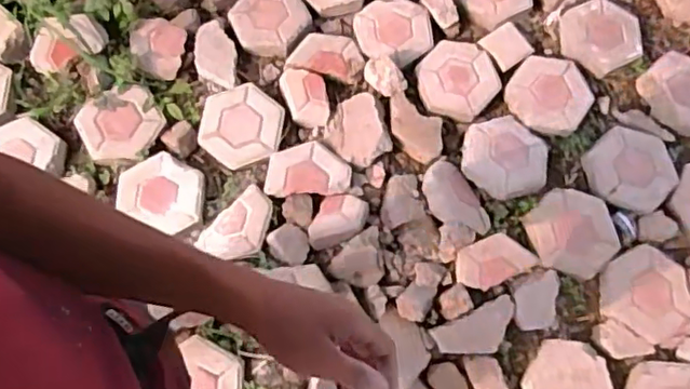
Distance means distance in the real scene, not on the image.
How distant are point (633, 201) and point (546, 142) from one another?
248 millimetres

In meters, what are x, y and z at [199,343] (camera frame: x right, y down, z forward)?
(-0.316, 0.313, 1.407)

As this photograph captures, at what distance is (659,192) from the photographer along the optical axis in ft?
5.425

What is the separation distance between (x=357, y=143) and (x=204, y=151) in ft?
1.247

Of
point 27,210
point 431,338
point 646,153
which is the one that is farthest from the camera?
point 646,153

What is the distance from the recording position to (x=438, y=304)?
1506mm

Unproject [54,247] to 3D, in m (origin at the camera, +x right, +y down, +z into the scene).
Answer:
(-0.202, 0.036, 0.441)

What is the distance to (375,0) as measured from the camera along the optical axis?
1706 mm

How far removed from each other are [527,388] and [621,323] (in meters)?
0.278

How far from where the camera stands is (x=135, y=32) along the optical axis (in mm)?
1583

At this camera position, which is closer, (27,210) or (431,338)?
(27,210)

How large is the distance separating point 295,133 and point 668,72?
1004 mm

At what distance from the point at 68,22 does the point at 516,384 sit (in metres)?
1.361

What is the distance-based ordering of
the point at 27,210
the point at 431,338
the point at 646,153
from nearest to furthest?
the point at 27,210
the point at 431,338
the point at 646,153

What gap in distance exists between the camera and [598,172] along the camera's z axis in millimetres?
1661

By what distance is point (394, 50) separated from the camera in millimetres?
1662

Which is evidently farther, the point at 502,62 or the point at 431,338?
the point at 502,62

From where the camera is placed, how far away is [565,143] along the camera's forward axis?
1.690 m

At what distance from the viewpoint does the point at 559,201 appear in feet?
5.228

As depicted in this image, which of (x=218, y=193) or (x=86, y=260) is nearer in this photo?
(x=86, y=260)

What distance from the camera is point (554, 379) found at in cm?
151.8

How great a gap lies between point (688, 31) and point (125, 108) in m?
1.542

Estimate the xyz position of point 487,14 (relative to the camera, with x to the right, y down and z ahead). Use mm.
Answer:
(391, -499, 1742)
